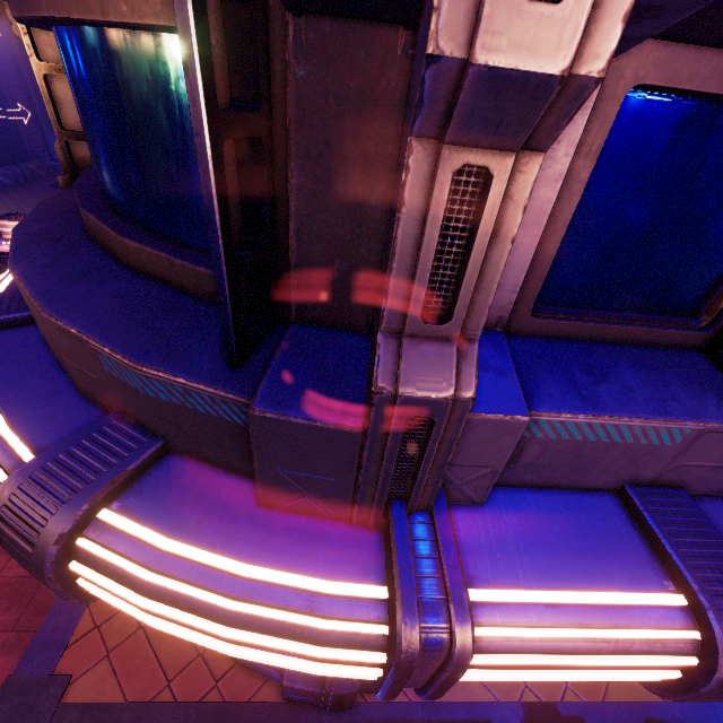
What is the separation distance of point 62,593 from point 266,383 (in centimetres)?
157

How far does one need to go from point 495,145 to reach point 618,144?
127 centimetres

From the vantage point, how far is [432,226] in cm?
115

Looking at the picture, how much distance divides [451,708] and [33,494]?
19.3ft

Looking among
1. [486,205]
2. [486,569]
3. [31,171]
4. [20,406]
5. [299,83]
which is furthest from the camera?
[31,171]

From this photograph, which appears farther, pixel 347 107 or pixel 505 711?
pixel 505 711

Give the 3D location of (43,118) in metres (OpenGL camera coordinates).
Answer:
(-21.43, 16.40, -24.36)

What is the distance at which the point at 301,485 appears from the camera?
186 centimetres

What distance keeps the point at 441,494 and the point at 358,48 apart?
199 cm

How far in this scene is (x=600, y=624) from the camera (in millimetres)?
1763

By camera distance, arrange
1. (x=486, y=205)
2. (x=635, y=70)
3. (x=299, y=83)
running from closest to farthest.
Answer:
(x=486, y=205) → (x=299, y=83) → (x=635, y=70)

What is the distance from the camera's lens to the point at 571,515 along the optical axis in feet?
7.18

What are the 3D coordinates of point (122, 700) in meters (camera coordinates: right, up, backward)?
(-3.10, -4.40, -4.69)

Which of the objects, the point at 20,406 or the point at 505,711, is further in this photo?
the point at 505,711

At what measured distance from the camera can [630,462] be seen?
217cm

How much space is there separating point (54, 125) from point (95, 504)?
4.07 meters

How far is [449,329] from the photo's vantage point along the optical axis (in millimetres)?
1389

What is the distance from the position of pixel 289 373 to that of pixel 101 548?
1.30 metres

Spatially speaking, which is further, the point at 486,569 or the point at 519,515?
the point at 519,515

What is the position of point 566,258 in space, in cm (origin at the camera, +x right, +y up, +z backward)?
(121, 61, -213)

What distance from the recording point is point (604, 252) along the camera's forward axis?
6.95 ft

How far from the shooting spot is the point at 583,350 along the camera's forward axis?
2.22m

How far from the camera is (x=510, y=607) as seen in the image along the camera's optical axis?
1.76 m
